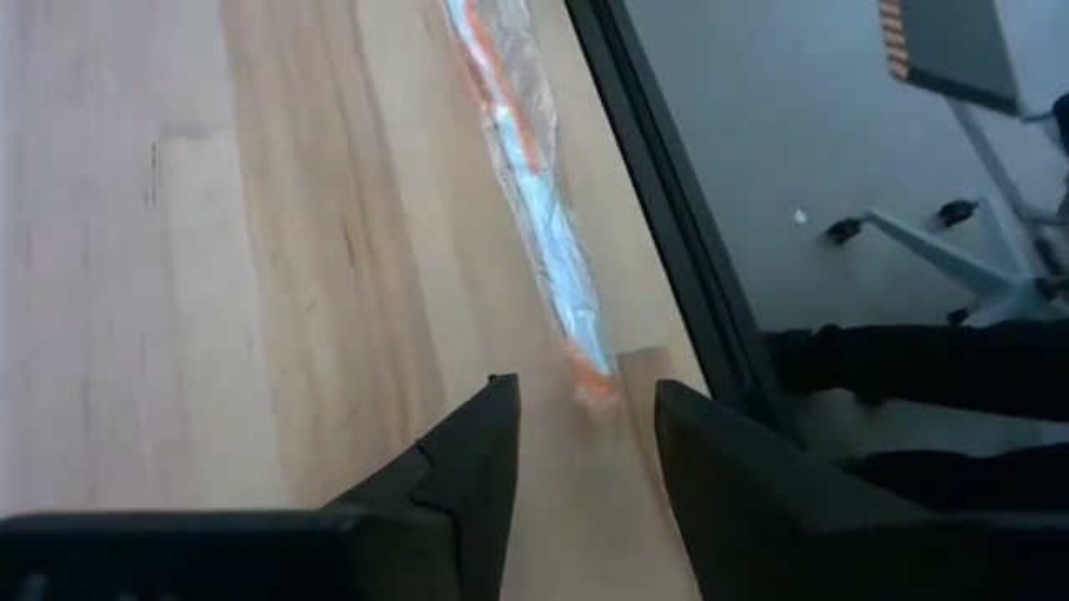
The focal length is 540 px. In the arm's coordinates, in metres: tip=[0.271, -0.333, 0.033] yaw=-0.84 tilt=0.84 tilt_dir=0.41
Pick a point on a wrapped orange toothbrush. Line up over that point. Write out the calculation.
Wrapped orange toothbrush: at (531, 182)
Going straight down, the gripper lands at: (558, 418)
Error right in the image ≈ -0.008 m
Error up in the image ≈ 0.062 m
Image right, in the arm's axes = (cos(yaw), sin(yaw)) = (cos(-0.84), sin(-0.84)) = (0.667, -0.745)
Image up, in the arm's axes = (-sin(yaw), cos(yaw)) = (0.745, 0.667)
Move = error right * image right + error up * image up = -0.008 * (0.667, -0.745) + 0.062 * (0.745, 0.667) = (0.041, 0.047) m
Target = tip + move = (0.271, -0.333) + (0.041, 0.047) = (0.312, -0.286) m
Distance to move = sqrt(0.041^2 + 0.047^2) = 0.062 m
Lined up to begin with (within 0.02 m)? 0.062 >= 0.02, so no
